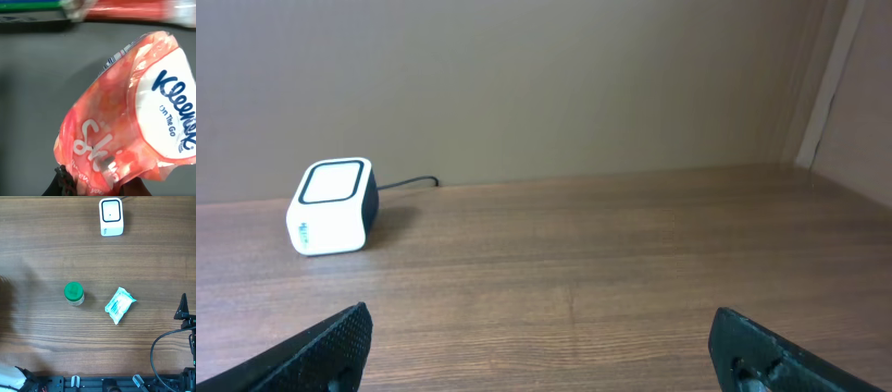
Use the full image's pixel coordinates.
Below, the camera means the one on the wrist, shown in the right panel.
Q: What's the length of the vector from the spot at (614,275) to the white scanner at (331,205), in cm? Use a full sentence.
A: The distance separating the spot at (614,275) and the white scanner at (331,205) is roughly 35.2cm.
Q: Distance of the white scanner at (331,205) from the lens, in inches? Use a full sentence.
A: The white scanner at (331,205) appears at a camera distance of 17.1in.
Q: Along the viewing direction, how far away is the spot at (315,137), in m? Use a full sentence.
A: The spot at (315,137) lies at roughly 0.572m from the camera.
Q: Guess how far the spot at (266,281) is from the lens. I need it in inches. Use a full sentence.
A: The camera sees the spot at (266,281) at a depth of 15.9in.
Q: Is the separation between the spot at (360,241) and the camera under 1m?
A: yes
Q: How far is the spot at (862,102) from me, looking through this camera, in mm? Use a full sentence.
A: From the lens, the spot at (862,102) is about 541mm away.
